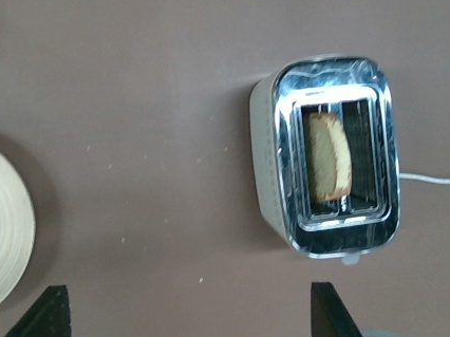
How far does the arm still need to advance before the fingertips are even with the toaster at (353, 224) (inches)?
about 13.0 in
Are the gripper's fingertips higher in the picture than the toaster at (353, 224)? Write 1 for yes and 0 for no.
0
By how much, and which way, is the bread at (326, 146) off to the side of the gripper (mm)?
right by 140 mm
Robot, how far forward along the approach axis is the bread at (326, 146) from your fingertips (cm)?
about 31.2 cm
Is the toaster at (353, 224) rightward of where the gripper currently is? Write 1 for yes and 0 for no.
1
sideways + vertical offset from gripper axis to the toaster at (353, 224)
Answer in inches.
right by 7.1 in and down by 3.2 in
